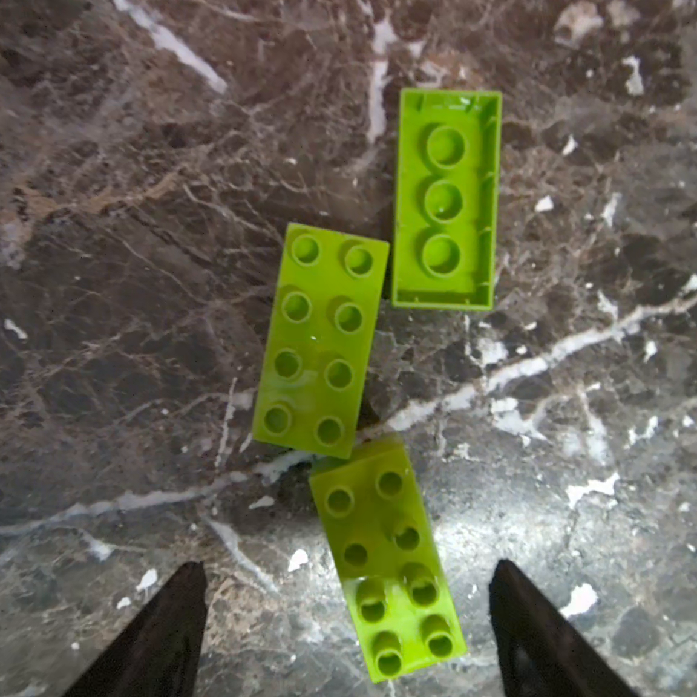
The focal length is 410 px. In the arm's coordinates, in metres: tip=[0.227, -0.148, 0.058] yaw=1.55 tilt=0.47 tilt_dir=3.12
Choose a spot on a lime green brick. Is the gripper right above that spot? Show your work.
Lime green brick: pixel (386, 560)
Spot straight below the gripper: (339, 528)
Error right in the image ≈ 0.015 m
Error up in the image ≈ -0.009 m
Image right, in the arm's axes = (cos(yaw), sin(yaw)) = (cos(1.55), sin(1.55)) = (0.021, 1.000)
Image up, in the arm's axes = (-sin(yaw), cos(yaw)) = (-1.000, 0.021)
Move = error right × image right + error up × image up = 0.015 × (0.021, 1.000) + (-0.009) × (-1.000, 0.021) = (0.009, 0.015) m
New position = tip + move = (0.227, -0.148) + (0.009, 0.015) = (0.236, -0.133) m
Distance to move = √(0.009² + 0.015²) = 0.017 m
Lined up (within 0.02 m)? 0.017 < 0.02, so yes
